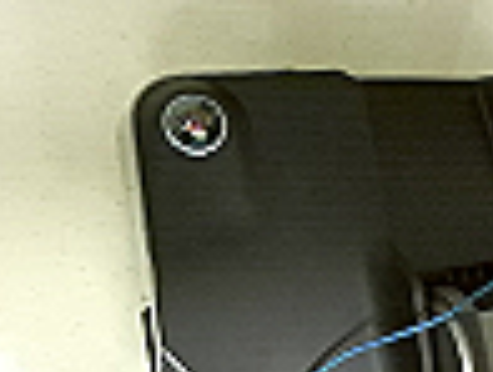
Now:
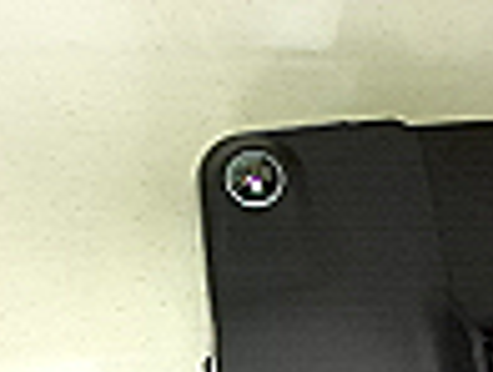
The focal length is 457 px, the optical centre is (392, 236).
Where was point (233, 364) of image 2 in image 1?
[176, 315]
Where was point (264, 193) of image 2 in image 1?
[205, 140]
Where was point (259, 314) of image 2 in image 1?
[201, 263]
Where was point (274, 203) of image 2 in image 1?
[216, 151]
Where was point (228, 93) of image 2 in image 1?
[156, 28]
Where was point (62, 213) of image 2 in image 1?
out of view
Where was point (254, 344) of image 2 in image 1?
[196, 292]
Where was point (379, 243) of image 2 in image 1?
[324, 195]
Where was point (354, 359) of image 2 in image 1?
[299, 307]
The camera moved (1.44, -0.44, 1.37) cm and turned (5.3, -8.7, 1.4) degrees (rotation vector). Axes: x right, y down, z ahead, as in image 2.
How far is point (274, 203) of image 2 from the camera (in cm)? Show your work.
Match in image 1: (216, 151)
Lens distortion: small
Without the rotation = (216, 151) rotated by (-5.3, 8.7, -1.4) degrees = (292, 200)
Disparity in x = 292 − 274 = 18 px
Pixels from centre = 292 − 392 = -100 px
Depth = (focal length × move right − pixels from centre × move ahead) ÷ disparity = (457 × 1.44 − (-100) × 1.37) ÷ 18 = (658.08 − (-137)) ÷ 18 = 795.08 ÷ 18 = 44.2 cm
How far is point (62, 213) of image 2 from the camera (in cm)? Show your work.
Match in image 1: out of view, so can't triangulate
Estimated depth ≈ 65.6 cm
